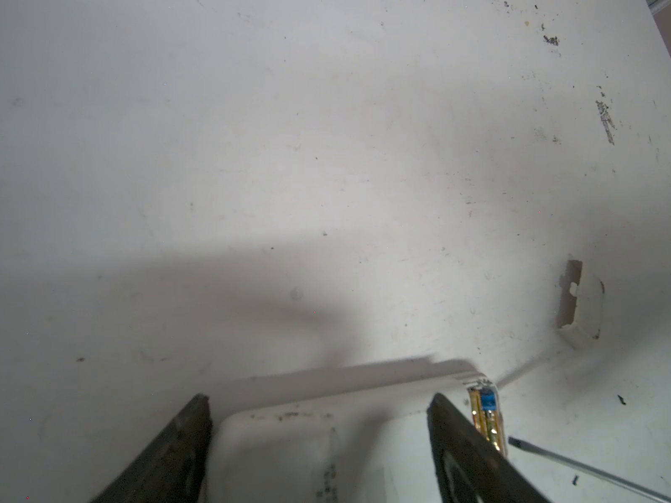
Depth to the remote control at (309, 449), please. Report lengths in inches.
3.7 inches
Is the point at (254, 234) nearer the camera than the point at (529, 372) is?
yes
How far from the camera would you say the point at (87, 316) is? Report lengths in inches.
3.4 inches
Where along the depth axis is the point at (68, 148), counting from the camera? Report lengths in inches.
3.6 inches
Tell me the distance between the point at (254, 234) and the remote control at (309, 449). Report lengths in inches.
2.9 inches
